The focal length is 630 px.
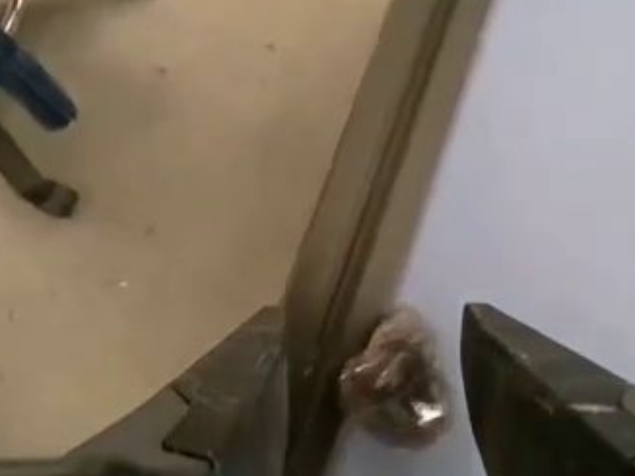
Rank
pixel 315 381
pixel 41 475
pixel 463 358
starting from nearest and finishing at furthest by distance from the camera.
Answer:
pixel 41 475 < pixel 463 358 < pixel 315 381

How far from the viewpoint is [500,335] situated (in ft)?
0.300

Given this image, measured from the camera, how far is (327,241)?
131mm

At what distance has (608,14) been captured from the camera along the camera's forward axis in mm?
145

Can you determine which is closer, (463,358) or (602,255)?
(463,358)

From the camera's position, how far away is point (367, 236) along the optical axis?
0.131 meters

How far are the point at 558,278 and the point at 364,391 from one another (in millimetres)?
49

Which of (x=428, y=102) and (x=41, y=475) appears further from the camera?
(x=428, y=102)

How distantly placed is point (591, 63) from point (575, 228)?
3.8cm

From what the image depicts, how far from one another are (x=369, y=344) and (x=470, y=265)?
1.09 inches

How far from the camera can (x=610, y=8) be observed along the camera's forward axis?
145 millimetres

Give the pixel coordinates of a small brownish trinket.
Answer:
[397,383]

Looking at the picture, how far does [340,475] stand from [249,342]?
0.053 meters

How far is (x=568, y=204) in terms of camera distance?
0.138 meters

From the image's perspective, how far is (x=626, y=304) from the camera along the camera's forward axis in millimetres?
136

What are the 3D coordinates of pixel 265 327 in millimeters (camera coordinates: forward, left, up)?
(94, 8, -13)

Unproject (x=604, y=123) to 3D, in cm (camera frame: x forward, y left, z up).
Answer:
(14.1, -6.4, 2.6)

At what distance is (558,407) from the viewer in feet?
0.236
